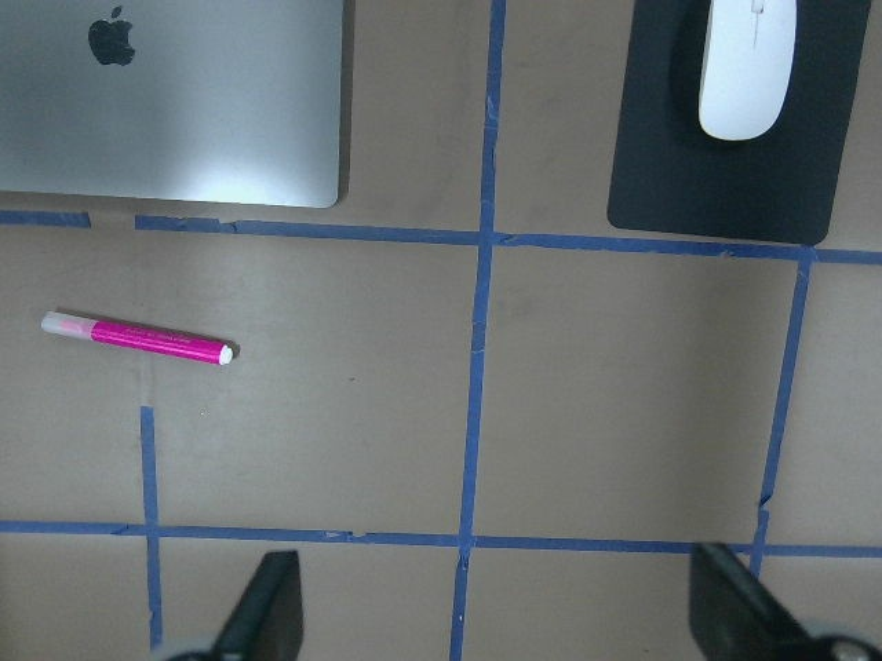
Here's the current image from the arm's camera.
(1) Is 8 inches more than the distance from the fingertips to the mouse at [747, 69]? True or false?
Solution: false
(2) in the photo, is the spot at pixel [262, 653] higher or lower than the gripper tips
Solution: lower
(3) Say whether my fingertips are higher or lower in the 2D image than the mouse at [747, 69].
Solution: lower
